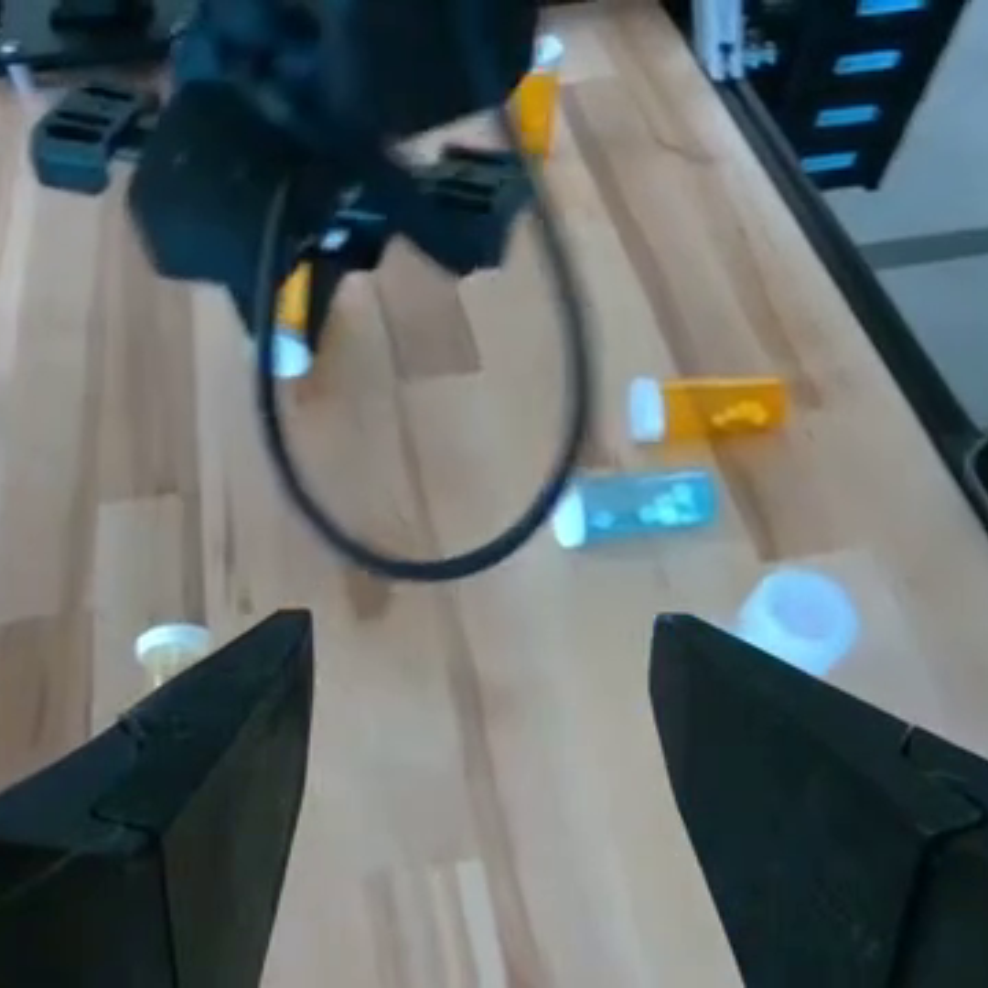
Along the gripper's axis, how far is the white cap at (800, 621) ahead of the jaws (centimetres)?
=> Approx. 14.5 cm.
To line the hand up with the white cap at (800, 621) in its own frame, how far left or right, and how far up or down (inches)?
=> 4.2 in to the right / 2.8 in down.
